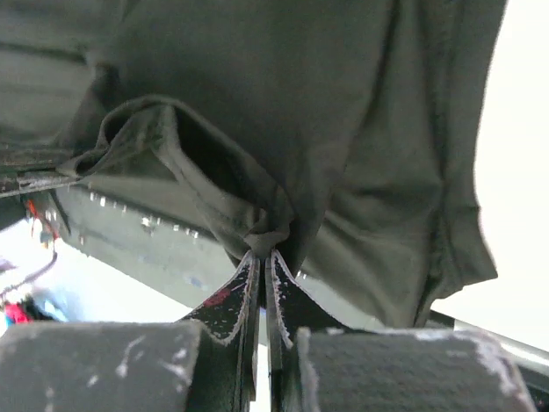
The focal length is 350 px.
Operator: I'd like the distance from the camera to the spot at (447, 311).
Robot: In this image, the depth of the spot at (447, 311) is roughly 20.2cm.
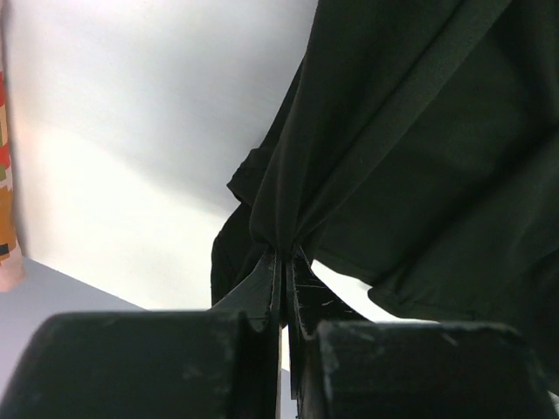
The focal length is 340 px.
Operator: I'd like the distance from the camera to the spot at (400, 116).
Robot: In this image, the depth of the spot at (400, 116) is roughly 13.8cm.
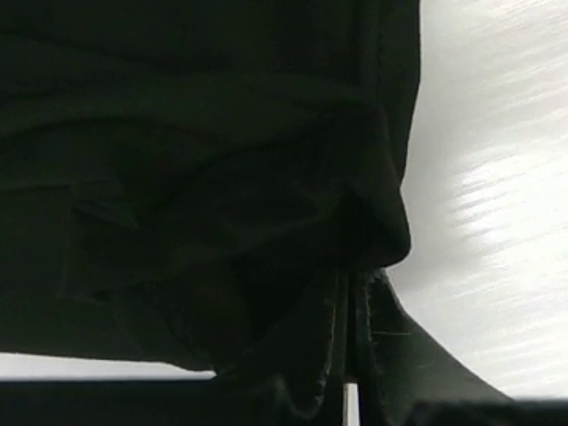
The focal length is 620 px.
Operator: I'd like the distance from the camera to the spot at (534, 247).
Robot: In this image, the depth of the spot at (534, 247) is roughly 14.8cm.
